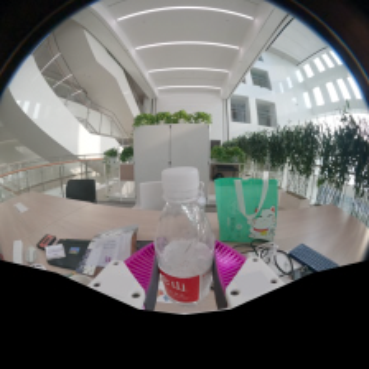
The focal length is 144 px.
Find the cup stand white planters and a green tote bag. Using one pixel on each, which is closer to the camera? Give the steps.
Cup stand white planters: pixel (173, 148), depth: about 270.6 cm
Green tote bag: pixel (248, 209), depth: about 47.8 cm
Compare the depths: 47.8 < 270.6
Closer to the camera: green tote bag
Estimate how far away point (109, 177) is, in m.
3.240
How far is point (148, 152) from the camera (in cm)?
273.6
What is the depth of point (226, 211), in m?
0.512
